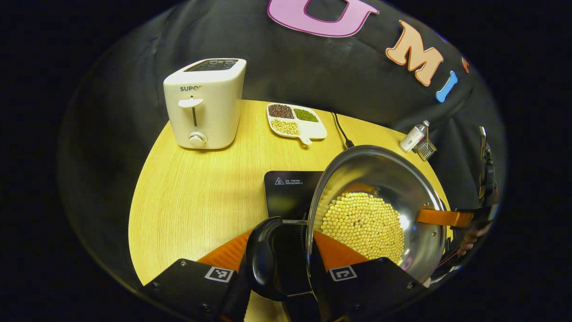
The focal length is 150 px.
Prompt: From where this photo was taken, how far away is the round wooden table seen at column 192, row 201 (inches)? Roughly is fine.
Response: It's about 7 inches away.

Prompt: From where this photo was taken, how far away is point column 172, row 125 (inches)? Roughly is fine.
Response: It's about 7 inches away.

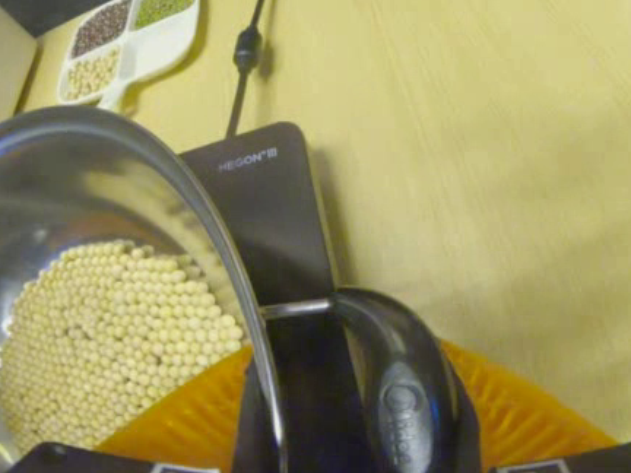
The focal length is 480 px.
Prompt: From where this photo was taken, how far away is the cooktop seen at column 269, row 191 (inches)? Roughly is fine.
Response: It's about 9 inches away.

Prompt: From where this photo was taken, how far away is point column 414, row 413 (inches)? Roughly is fine.
Response: It's about 4 inches away.

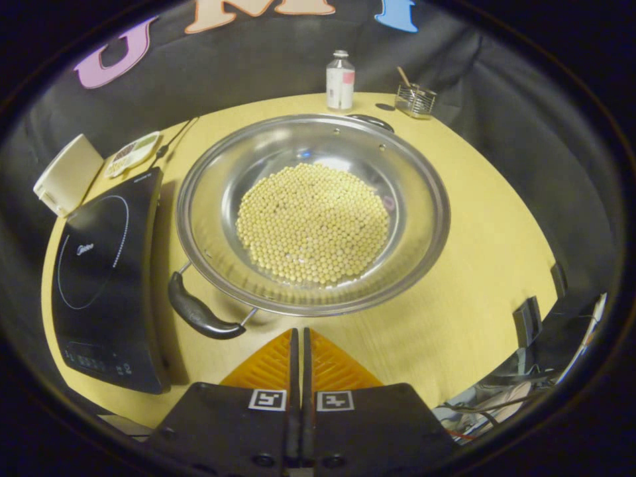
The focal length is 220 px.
Prompt: From where this photo was taken, how far away is the yellow table seen at column 476, row 218 (inches)? Roughly is fine.
Response: It's about 11 inches away.

Prompt: From where this photo was taken, how far away is the pot seen at column 313, row 211 (inches)? Roughly is fine.
Response: It's about 10 inches away.

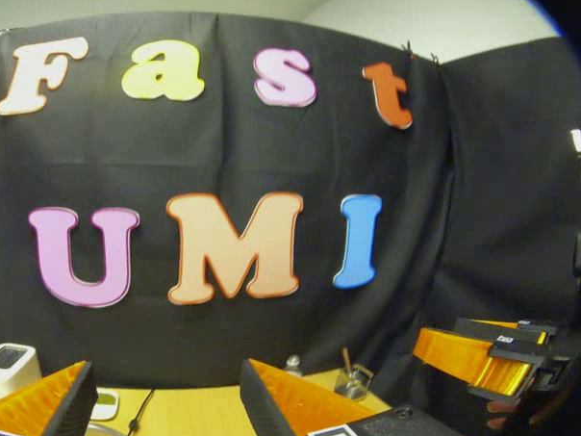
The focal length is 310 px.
Prompt: From where this photo was taken, how far away is point column 325, row 296 (inches)? Roughly is fine.
Response: It's about 34 inches away.

Prompt: From where this photo was taken, how far away is point column 326, row 126 (inches)? Roughly is fine.
Response: It's about 33 inches away.

